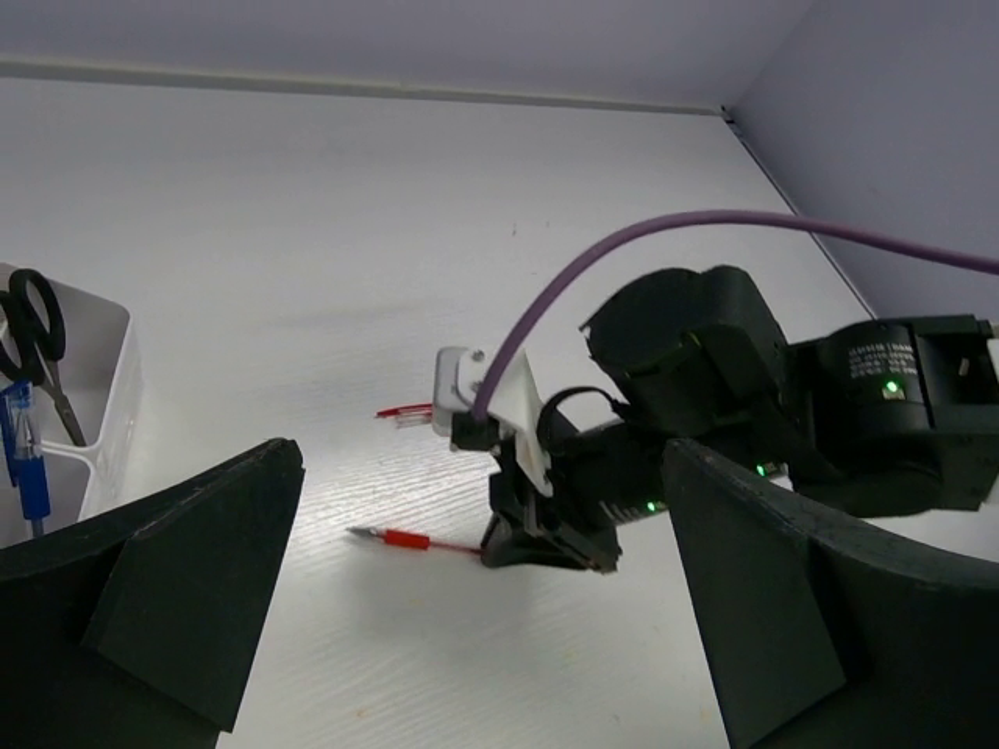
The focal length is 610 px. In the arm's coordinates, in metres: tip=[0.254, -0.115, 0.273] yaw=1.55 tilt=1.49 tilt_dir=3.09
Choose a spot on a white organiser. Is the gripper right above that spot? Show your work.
White organiser: at (88, 362)
Where the gripper would land: (336, 651)
Error right in the picture ≈ -0.170 m
Error up in the picture ≈ 0.138 m
Picture right, in the arm's axes = (cos(yaw), sin(yaw)) = (cos(1.55), sin(1.55)) = (0.021, 1.000)
Picture up, in the arm's axes = (-sin(yaw), cos(yaw)) = (-1.000, 0.021)
Move = error right × picture right + error up × picture up = -0.170 × (0.021, 1.000) + 0.138 × (-1.000, 0.021) = (-0.142, -0.167) m
Target = tip + move = (0.254, -0.115) + (-0.142, -0.167) = (0.112, -0.282) m
Distance to move = √((-0.142)² + (-0.167)²) = 0.219 m
Lined up (within 0.02 m)? 0.219 ≥ 0.02, so no
